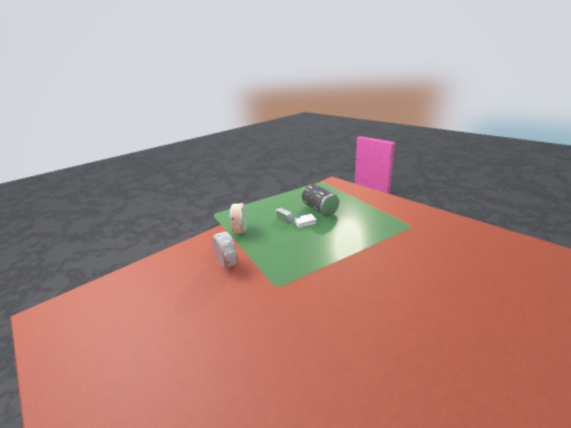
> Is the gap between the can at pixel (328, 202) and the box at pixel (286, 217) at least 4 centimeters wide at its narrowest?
Yes
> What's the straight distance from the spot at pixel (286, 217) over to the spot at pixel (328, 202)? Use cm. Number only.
14
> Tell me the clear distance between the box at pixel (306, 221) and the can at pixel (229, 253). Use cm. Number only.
22
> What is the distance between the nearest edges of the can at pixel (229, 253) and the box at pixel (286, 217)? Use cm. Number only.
21
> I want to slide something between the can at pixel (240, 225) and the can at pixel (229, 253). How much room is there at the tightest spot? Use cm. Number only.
7
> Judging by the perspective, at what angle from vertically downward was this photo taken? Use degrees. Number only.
62
